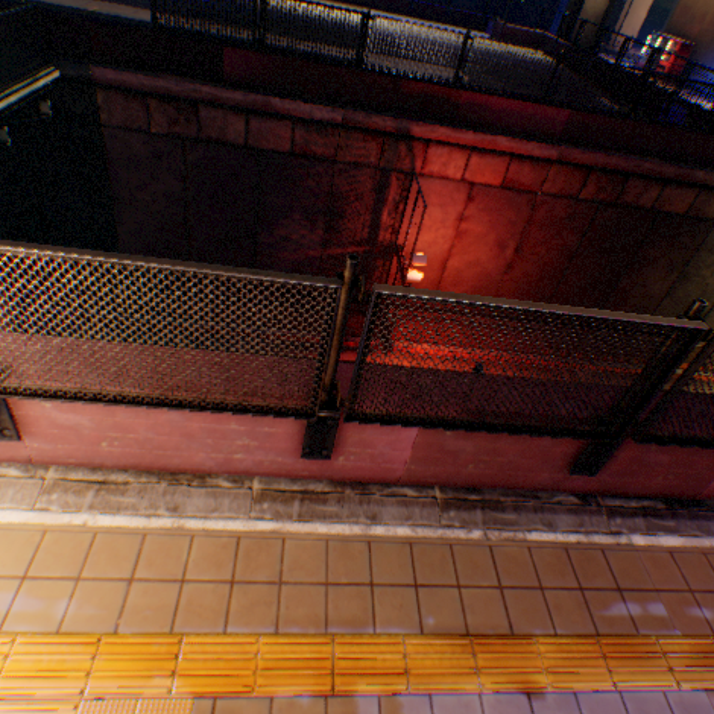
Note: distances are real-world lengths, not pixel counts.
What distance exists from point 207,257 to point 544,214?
1039 cm

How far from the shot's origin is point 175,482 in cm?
414

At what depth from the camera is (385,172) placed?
1316 cm

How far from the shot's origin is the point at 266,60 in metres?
11.2

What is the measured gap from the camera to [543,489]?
15.4 ft

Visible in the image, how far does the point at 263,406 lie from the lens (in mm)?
3447

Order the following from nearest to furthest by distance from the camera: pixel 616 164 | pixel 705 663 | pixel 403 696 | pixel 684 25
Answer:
1. pixel 403 696
2. pixel 705 663
3. pixel 616 164
4. pixel 684 25

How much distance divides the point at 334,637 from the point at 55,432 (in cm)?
254

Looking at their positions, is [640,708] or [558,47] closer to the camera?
[640,708]

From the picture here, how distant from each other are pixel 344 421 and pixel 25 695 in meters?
2.43

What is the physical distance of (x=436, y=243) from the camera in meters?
14.9

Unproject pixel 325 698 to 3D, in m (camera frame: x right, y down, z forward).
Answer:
(-0.19, 2.14, 3.33)

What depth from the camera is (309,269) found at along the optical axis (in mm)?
15309

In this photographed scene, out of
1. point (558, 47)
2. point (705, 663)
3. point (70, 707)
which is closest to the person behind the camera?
point (70, 707)

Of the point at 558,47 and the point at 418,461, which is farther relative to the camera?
the point at 558,47

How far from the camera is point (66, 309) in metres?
13.9

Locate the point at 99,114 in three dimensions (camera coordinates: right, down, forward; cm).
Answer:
(-647, -613, 1177)

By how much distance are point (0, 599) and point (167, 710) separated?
134cm

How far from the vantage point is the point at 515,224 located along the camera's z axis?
1445cm

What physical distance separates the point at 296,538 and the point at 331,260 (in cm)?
1196

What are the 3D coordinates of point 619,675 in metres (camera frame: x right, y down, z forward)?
(1.89, 2.26, 3.72)

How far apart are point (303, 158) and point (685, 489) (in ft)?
37.5

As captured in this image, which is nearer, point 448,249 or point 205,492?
point 205,492
